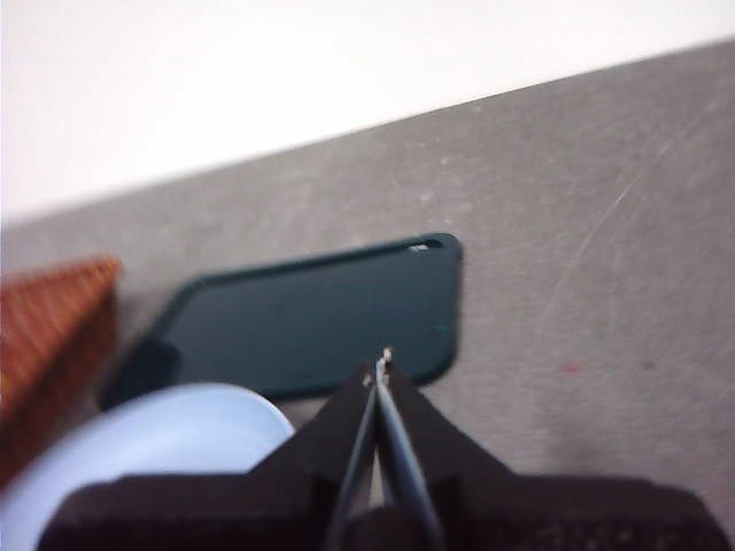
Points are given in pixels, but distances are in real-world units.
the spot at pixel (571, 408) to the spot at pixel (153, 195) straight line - 28 inches
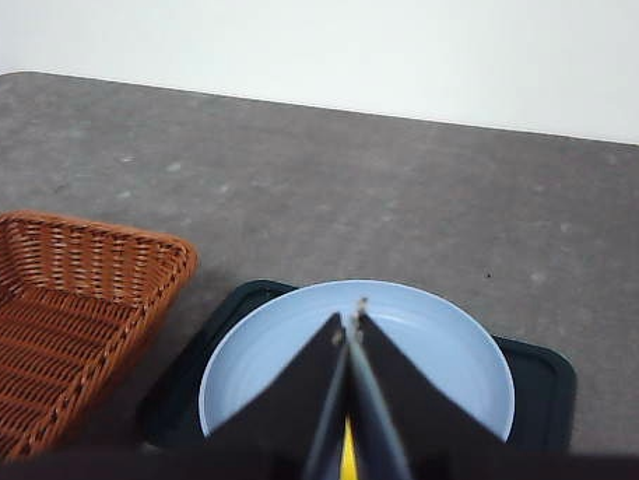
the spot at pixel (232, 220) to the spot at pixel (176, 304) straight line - 5 inches
